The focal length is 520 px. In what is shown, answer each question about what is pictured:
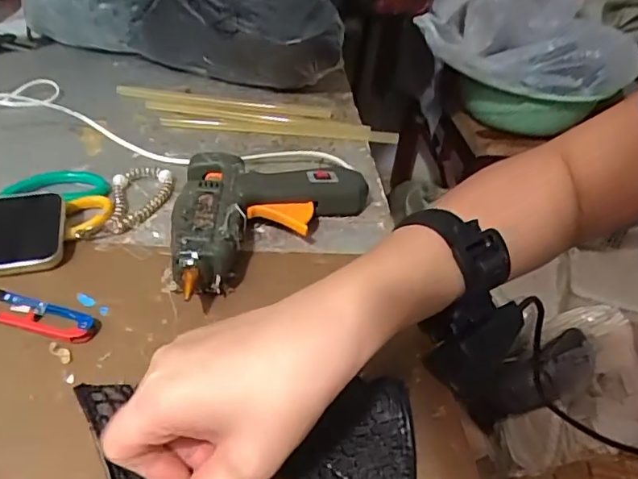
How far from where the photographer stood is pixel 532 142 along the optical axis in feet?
3.485

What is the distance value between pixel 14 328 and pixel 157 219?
0.504ft

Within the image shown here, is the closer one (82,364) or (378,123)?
(82,364)

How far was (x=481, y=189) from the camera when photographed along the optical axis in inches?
13.43

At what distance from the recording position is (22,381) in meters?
0.314

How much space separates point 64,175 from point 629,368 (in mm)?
1191

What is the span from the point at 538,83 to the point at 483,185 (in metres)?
0.735

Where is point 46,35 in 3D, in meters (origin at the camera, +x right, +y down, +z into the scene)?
(-0.409, -0.305, 0.752)

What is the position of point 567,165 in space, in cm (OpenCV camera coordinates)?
(15.9, -4.8, 34.9)

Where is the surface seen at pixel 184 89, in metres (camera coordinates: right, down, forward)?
(-0.173, -0.192, 0.658)

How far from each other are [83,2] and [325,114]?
13.88 inches

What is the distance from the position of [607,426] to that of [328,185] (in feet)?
2.841

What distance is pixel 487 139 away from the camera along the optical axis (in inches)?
41.28

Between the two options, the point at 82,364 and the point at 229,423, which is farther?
the point at 82,364

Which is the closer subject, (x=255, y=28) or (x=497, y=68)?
(x=255, y=28)

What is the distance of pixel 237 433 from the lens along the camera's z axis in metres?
0.225

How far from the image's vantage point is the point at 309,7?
648 millimetres

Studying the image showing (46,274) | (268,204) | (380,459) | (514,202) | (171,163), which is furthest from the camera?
(171,163)

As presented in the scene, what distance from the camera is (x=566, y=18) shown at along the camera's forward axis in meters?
1.046

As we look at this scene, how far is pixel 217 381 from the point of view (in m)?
0.224

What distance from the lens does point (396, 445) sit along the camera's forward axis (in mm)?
301

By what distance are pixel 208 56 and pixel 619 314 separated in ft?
3.557

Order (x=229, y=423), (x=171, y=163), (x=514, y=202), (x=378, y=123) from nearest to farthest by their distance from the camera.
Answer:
(x=229, y=423), (x=514, y=202), (x=171, y=163), (x=378, y=123)
